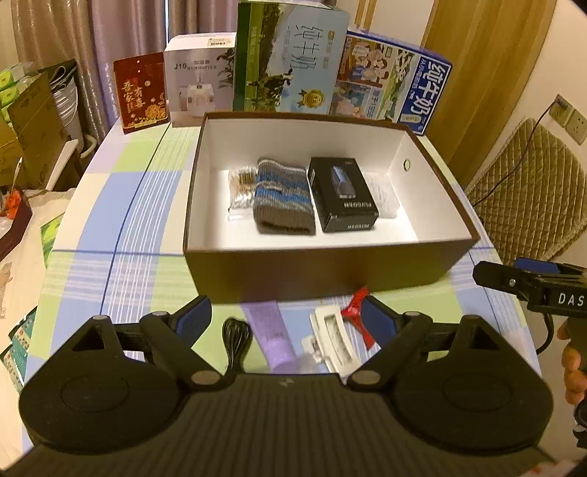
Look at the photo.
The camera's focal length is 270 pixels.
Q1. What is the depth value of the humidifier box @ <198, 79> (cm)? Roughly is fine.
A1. Maybe 45 cm.

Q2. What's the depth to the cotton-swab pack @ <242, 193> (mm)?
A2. The camera is 406 mm from the cotton-swab pack @ <242, 193>.

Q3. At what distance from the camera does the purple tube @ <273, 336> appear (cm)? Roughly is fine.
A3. The purple tube @ <273, 336> sits about 26 cm away.

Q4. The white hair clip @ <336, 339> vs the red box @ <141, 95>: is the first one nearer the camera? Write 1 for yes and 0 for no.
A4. 1

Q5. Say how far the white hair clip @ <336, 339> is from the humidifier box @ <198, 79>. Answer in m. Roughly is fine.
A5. Roughly 0.50 m.

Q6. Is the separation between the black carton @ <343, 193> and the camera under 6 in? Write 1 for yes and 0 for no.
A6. 0

